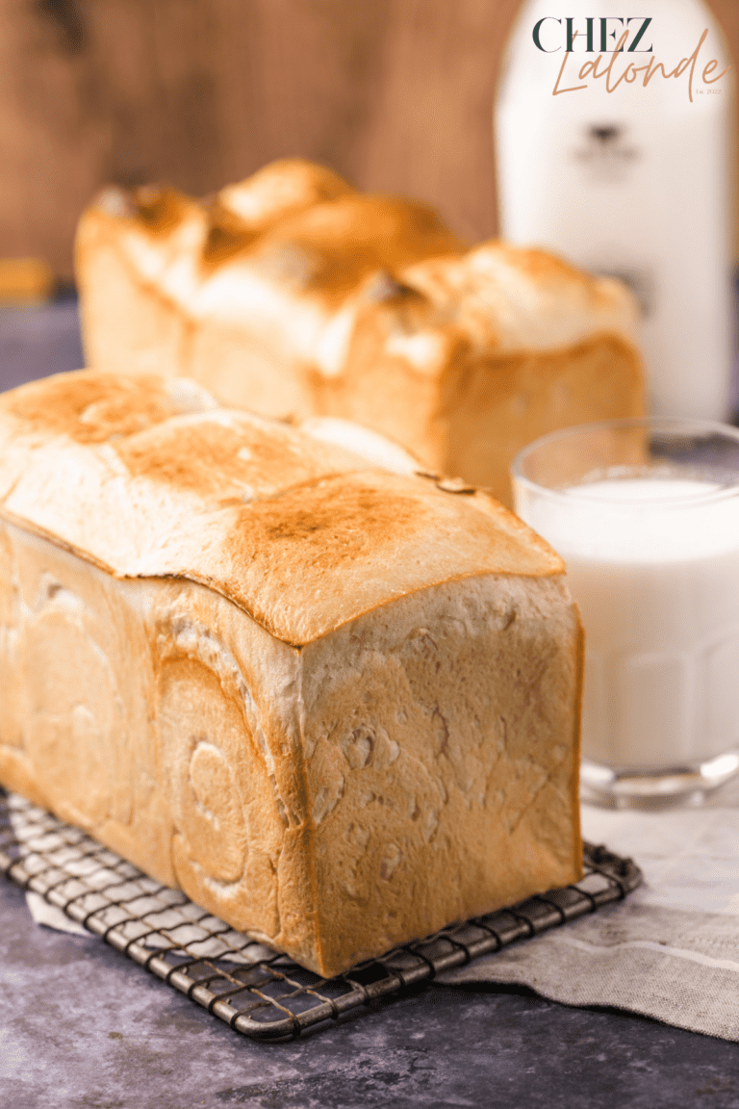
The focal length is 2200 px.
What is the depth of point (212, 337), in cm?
75.5
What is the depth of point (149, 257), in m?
0.796
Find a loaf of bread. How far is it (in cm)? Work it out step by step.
Pixel: (356, 316)
Opposite edges: (77, 254), (639, 383)
Size in the image = √((639 − 77)² + (383 − 254)²) = 577 px
True size ≈ 19.0 cm
Distance from the camera = focal length × true size ÷ size in the image = 2200 × 19.0 ÷ 577 = 72.4 cm
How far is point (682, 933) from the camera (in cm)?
54.6
